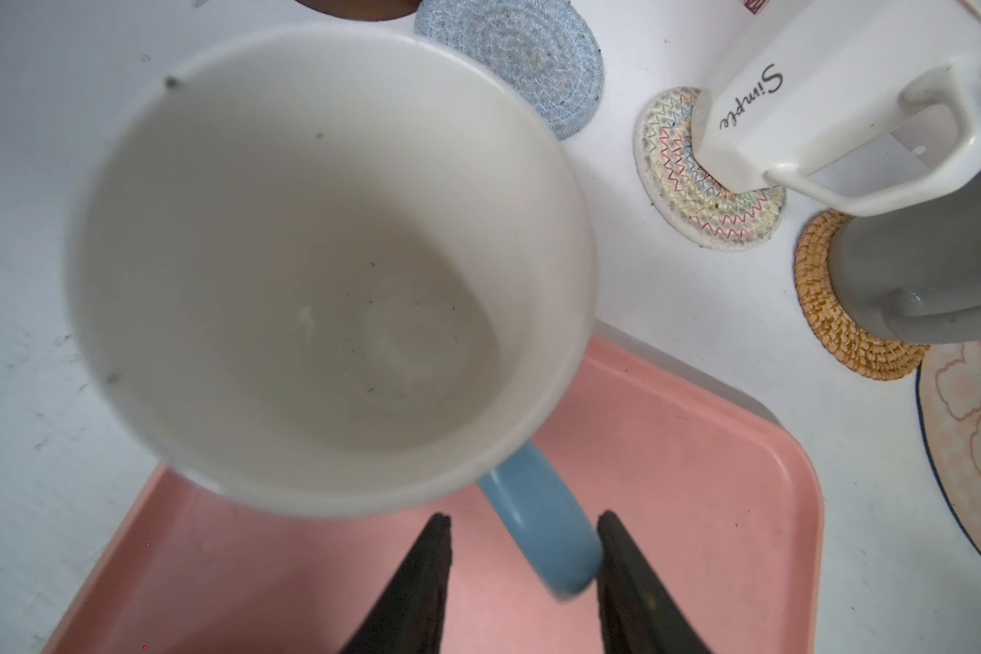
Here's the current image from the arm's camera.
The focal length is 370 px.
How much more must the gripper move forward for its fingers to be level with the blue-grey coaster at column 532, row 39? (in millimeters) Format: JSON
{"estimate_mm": 195}

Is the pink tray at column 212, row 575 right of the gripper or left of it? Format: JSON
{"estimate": "left"}

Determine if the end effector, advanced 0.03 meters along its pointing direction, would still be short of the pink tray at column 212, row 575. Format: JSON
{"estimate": false}

